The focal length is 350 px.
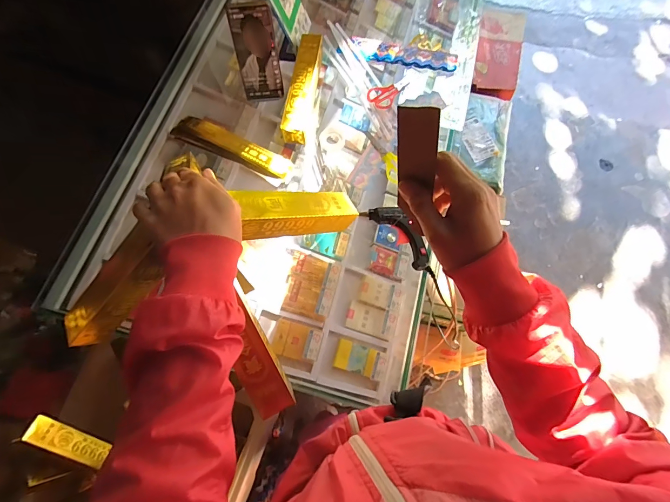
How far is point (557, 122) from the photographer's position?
1.538 meters

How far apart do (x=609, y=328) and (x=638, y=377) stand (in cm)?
17.7

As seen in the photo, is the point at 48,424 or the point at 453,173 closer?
the point at 453,173

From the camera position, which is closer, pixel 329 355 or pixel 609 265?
pixel 329 355

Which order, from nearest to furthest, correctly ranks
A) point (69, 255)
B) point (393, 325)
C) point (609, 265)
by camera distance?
point (69, 255) → point (393, 325) → point (609, 265)

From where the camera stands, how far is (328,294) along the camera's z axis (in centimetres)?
69.9

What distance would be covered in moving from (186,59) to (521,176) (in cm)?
134.5

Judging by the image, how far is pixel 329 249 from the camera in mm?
729

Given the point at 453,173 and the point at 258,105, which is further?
the point at 258,105

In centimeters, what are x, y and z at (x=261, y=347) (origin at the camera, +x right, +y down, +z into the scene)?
(-8.2, 10.8, 39.0)

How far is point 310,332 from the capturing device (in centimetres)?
67.1

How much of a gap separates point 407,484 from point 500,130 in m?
0.895

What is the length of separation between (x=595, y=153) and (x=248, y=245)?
5.068 ft

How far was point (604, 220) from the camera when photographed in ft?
4.537

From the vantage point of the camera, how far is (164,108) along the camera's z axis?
2.305 feet

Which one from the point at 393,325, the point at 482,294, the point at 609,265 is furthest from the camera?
the point at 609,265

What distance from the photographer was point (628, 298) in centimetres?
128.4

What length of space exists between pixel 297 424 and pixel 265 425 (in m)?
0.392

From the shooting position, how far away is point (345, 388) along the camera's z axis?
2.239 ft

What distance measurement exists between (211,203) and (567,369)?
34.2 cm

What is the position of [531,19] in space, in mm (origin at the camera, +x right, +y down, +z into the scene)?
(1030, -1210, 1829)

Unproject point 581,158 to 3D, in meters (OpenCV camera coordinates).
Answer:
(1.036, -0.387, 1.470)

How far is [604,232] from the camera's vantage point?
136.7 cm
